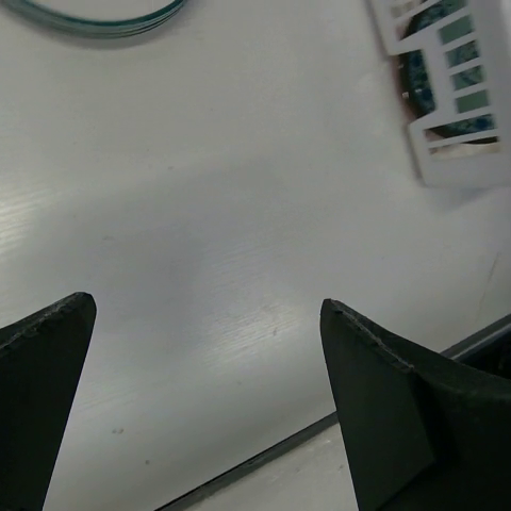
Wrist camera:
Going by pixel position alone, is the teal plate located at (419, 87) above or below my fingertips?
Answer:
above
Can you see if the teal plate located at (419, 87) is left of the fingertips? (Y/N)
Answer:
N
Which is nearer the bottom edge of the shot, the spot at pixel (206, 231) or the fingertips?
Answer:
the fingertips
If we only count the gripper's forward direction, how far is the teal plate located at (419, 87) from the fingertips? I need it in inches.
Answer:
11.9 in
